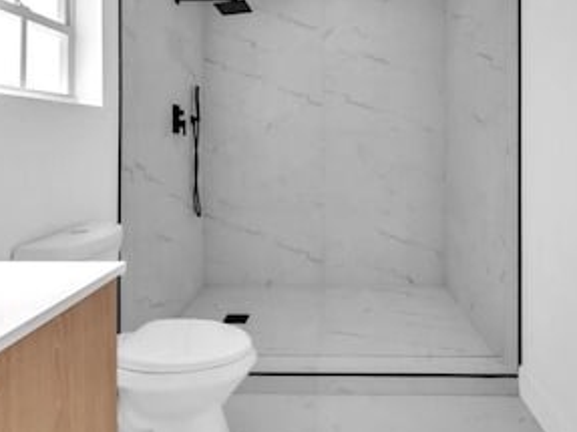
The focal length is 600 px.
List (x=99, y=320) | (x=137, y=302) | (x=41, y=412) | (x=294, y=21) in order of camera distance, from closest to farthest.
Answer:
(x=41, y=412), (x=99, y=320), (x=137, y=302), (x=294, y=21)

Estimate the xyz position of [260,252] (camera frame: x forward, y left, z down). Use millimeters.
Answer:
(4316, 189, 238)

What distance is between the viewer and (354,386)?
2.69 metres

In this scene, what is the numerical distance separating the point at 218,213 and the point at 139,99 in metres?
1.50

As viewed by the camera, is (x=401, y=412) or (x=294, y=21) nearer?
(x=401, y=412)

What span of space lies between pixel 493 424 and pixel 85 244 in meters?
1.66

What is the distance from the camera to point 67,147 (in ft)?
7.14

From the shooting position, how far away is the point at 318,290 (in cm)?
423

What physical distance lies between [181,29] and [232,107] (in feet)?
2.47

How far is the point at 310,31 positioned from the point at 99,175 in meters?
2.18

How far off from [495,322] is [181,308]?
1.81m

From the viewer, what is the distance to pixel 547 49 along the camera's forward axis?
2165mm

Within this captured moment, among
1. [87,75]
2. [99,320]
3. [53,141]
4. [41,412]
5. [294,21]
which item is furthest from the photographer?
[294,21]

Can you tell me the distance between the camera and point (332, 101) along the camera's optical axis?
4.17 meters

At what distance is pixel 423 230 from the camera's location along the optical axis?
422cm

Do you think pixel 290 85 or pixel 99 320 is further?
pixel 290 85

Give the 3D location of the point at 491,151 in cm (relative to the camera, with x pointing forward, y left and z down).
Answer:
(296, -102, -33)

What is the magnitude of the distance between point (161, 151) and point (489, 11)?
188cm

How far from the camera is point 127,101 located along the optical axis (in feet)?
9.01

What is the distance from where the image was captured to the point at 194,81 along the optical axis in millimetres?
3924

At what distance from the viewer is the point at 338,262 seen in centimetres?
429

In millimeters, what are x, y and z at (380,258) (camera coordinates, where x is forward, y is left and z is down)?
(4264, -655, 283)

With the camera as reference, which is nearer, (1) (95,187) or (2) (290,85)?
(1) (95,187)
